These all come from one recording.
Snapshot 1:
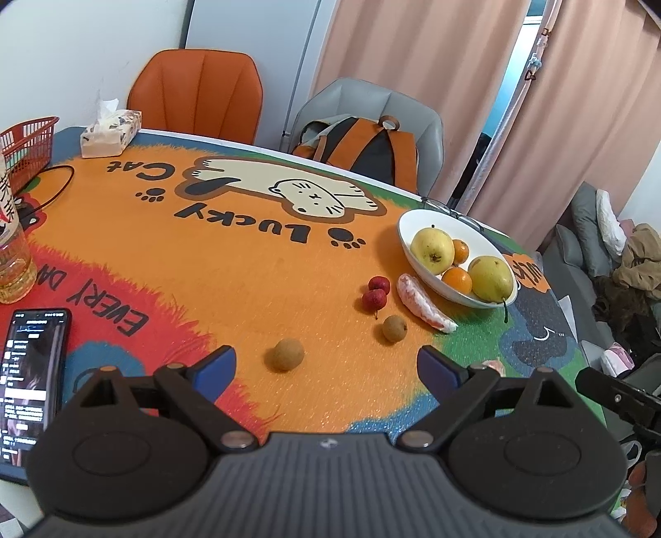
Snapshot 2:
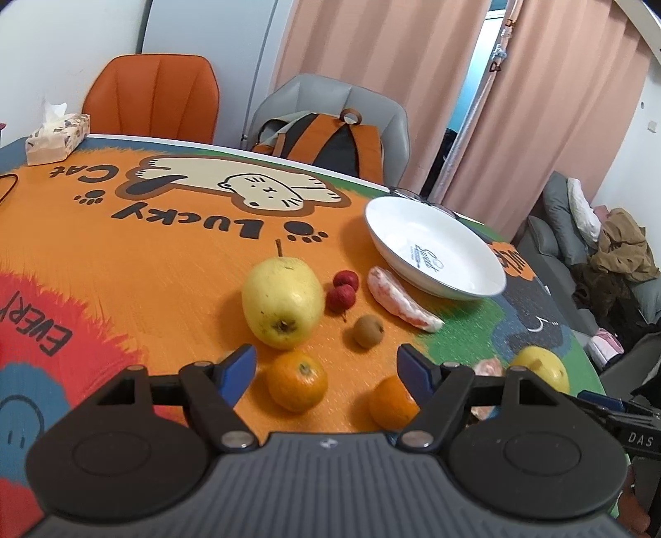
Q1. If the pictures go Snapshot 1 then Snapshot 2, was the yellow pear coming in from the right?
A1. yes

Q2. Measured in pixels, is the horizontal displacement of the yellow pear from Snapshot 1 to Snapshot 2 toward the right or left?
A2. left

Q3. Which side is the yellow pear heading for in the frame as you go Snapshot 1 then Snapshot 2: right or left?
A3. left

